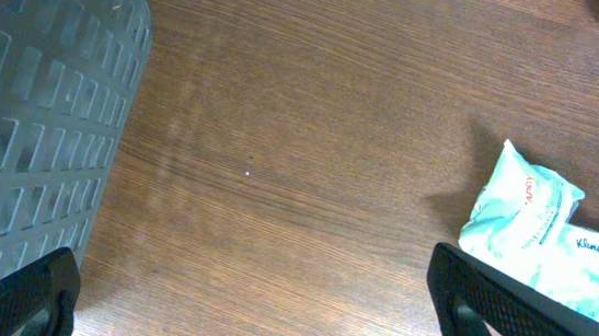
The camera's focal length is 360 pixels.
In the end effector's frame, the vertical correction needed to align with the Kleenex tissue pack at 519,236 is 13.3 centimeters down.
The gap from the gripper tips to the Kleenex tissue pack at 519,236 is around 30.6 centimeters.
